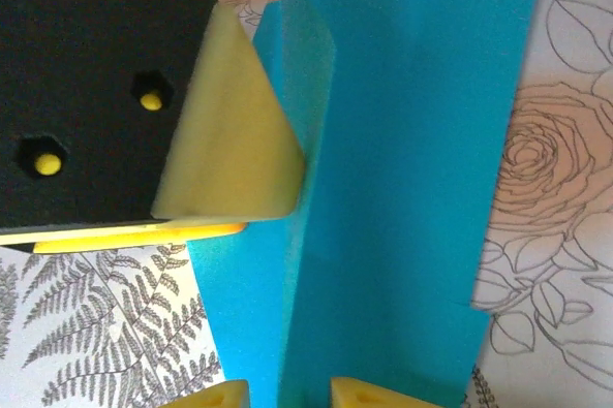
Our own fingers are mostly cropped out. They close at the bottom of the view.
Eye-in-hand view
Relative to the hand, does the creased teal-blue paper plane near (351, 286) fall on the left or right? right
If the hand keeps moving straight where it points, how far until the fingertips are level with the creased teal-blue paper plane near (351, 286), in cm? 1.7
